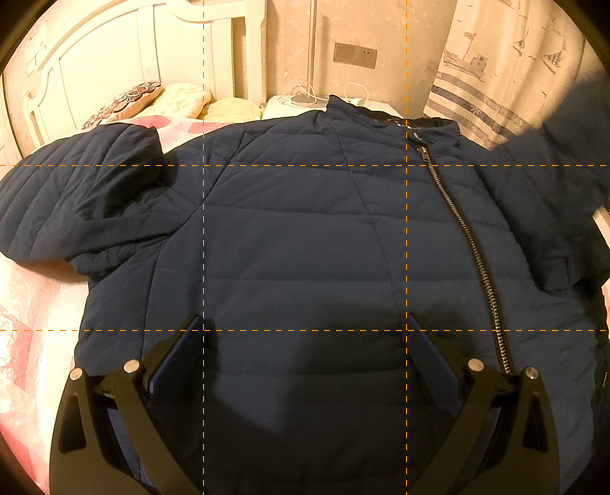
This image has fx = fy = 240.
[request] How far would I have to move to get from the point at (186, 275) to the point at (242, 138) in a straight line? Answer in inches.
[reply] 5.8
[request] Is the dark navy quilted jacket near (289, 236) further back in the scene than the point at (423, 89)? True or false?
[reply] False
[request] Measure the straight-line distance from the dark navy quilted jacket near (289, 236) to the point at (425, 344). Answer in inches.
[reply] 3.7
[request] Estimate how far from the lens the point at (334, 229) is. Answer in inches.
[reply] 5.7
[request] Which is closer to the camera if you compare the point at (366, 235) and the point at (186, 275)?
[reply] point at (186, 275)
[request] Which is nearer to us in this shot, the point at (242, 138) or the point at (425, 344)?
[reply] point at (425, 344)
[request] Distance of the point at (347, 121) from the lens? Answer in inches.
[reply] 9.2
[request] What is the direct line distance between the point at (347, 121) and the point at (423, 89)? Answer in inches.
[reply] 35.9
